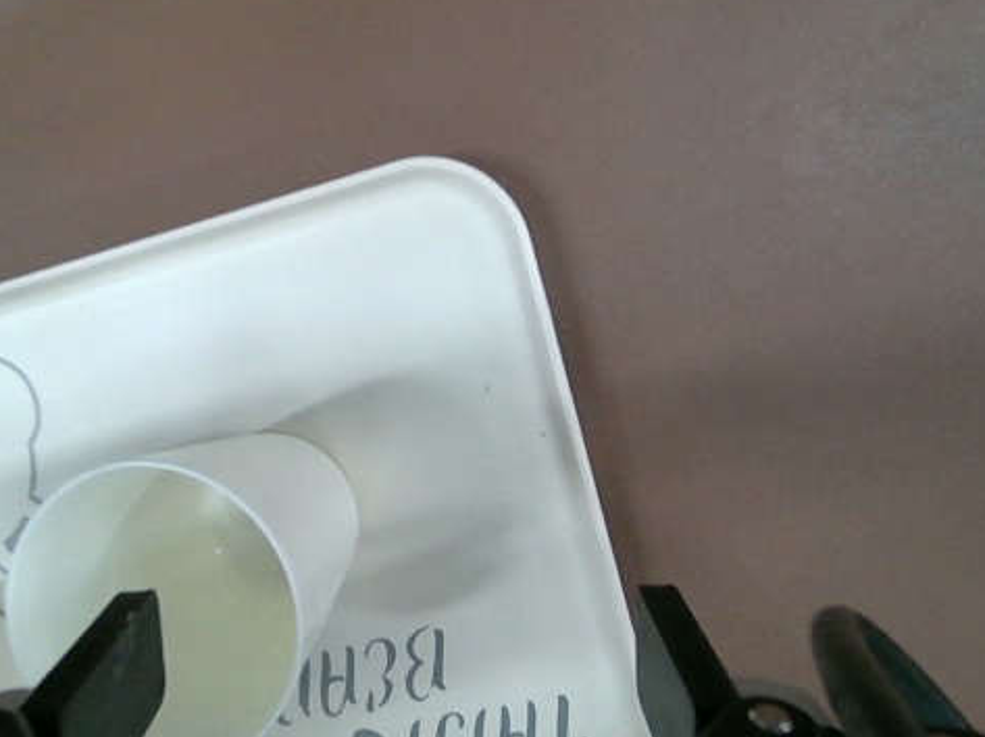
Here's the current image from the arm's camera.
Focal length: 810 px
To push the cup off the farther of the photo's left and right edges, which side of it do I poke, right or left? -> left
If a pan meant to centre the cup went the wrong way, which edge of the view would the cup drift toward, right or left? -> left
